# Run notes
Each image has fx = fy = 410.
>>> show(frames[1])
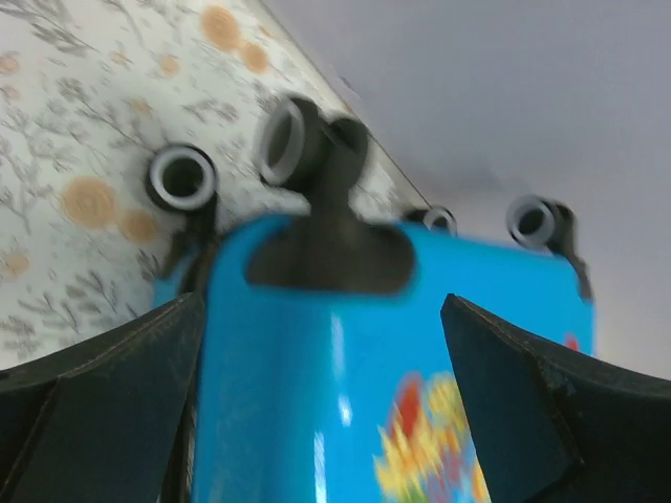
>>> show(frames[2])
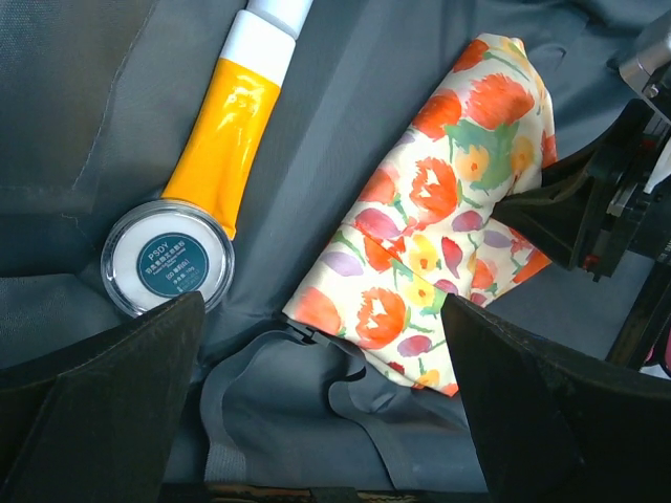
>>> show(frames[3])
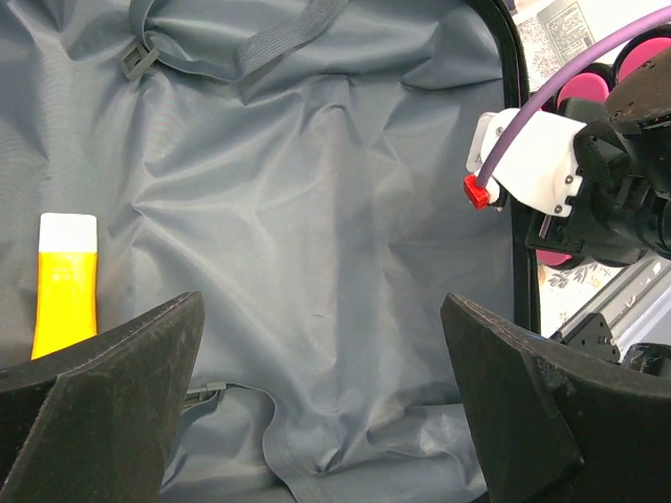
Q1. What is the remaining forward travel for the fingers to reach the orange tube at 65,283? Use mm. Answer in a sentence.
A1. I'd say 82 mm.

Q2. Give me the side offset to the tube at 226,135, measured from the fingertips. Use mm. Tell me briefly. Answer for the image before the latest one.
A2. Around 53 mm to the left.

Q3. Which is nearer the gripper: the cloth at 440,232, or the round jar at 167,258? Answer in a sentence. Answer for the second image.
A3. The round jar is nearest.

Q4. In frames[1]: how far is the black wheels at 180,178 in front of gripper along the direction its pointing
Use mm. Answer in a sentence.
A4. I'd say 172 mm.

